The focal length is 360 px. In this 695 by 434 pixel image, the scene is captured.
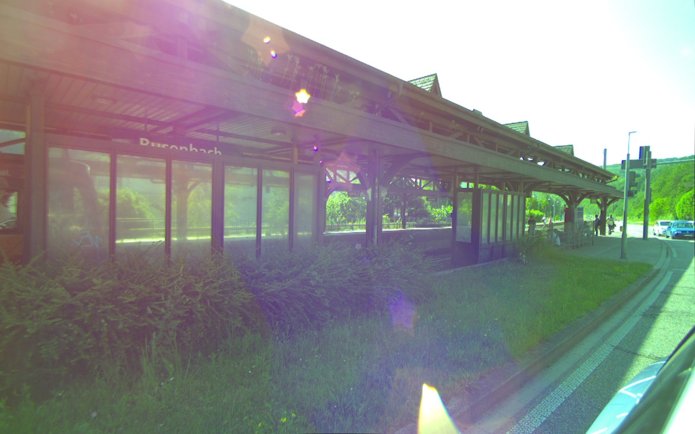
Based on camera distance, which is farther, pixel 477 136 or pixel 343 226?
pixel 343 226

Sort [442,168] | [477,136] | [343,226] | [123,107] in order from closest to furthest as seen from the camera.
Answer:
[123,107] → [442,168] → [477,136] → [343,226]

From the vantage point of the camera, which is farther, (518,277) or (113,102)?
(518,277)

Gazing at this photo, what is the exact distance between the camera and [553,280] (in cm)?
733

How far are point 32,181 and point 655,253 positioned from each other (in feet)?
64.2

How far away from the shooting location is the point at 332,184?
24794mm

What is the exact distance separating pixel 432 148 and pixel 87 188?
19.9 feet

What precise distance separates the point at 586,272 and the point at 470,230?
10.5ft

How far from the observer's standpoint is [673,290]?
7.24 meters

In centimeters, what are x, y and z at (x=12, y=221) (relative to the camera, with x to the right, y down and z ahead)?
(-940, 25, 1021)

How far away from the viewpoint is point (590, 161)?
73.1 ft

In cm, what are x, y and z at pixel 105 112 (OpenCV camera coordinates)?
(-355, -144, 536)

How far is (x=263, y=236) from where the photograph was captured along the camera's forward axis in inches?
210

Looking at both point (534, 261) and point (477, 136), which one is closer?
point (534, 261)

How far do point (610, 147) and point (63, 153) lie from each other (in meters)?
61.0

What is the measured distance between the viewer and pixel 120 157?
4.09 m

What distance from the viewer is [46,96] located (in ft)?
14.4

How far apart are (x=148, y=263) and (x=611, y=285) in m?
7.89

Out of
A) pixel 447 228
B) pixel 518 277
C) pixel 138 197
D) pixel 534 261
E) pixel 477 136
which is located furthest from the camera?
pixel 447 228

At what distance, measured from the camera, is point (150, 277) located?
10267mm

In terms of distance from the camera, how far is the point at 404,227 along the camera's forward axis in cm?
3306

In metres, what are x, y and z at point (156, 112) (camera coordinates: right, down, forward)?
(-2.62, -1.36, 5.05)

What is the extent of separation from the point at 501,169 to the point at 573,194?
573 inches
